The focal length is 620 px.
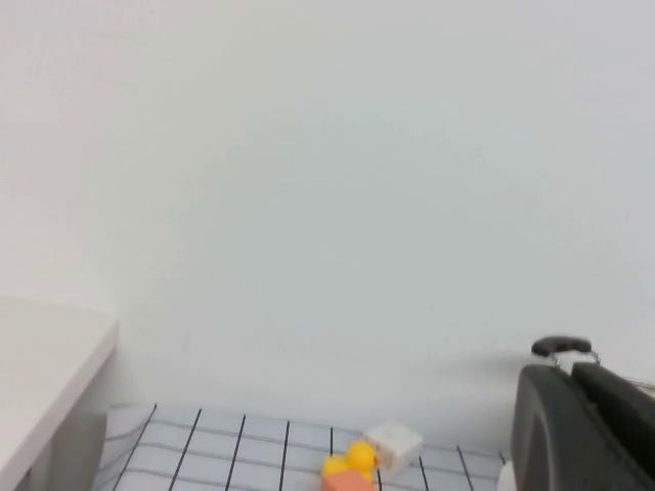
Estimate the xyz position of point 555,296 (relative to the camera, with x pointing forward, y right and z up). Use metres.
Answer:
(0.692, 0.258, -0.047)

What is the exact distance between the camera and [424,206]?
0.661m

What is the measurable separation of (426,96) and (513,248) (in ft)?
0.627

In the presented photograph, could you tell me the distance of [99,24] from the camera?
603 millimetres

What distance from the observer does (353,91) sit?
0.624 metres

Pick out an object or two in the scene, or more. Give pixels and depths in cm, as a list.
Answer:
- white ledge (41, 358): 60.8 cm

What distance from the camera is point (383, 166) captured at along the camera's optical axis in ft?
2.124

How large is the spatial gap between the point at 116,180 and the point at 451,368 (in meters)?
0.428

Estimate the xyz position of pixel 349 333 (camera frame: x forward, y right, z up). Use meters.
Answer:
(0.708, 0.030, -0.092)

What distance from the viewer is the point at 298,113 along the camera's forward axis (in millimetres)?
629

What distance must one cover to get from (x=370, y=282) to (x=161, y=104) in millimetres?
290

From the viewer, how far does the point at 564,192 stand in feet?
2.161

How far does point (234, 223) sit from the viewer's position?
0.664 metres

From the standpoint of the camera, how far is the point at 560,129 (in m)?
0.639

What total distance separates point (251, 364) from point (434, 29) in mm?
412
